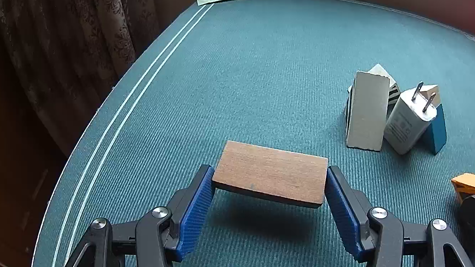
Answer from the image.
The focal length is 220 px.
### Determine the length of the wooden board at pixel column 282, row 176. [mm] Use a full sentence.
In real life, the wooden board at pixel column 282, row 176 is about 58 millimeters long.

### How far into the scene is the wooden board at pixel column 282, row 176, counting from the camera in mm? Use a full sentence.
From the viewpoint of this photo, the wooden board at pixel column 282, row 176 is 112 millimeters away.

